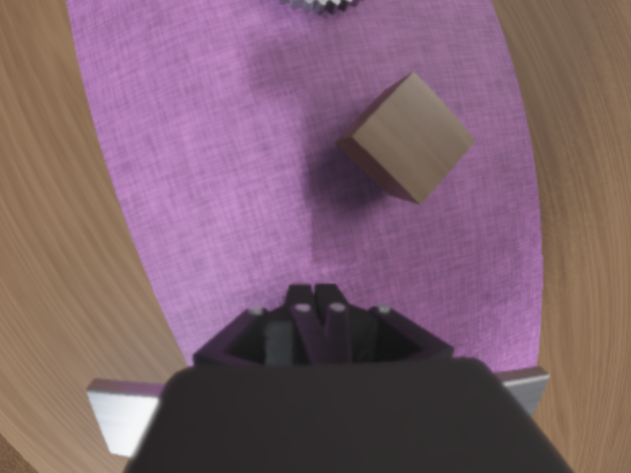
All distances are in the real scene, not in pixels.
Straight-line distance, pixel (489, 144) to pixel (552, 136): 5.0 cm.
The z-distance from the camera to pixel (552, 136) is 16.3 cm.
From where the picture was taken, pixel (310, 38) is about 14.0 cm away.
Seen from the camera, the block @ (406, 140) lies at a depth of 11.9 cm.
